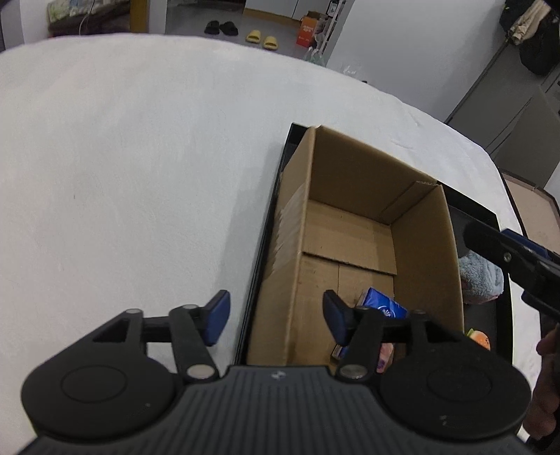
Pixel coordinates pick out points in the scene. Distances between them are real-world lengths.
* **the spot at pixel <471, 73> to the spot at pixel <177, 340> dist:** 190 centimetres
* **closer one (the spot at pixel <370, 64>, the spot at pixel <88, 399>):** the spot at pixel <88, 399>
* **camera range to the spot at pixel <177, 340>:** 7 centimetres
* **z offset the spot at pixel <471, 73> from the spot at pixel <88, 127>:** 77 centimetres
* **the spot at pixel <305, 58> farther than the spot at pixel <61, 271> by:** 114 centimetres
* **the spot at pixel <370, 64> → the spot at pixel <88, 127> length:** 152 centimetres
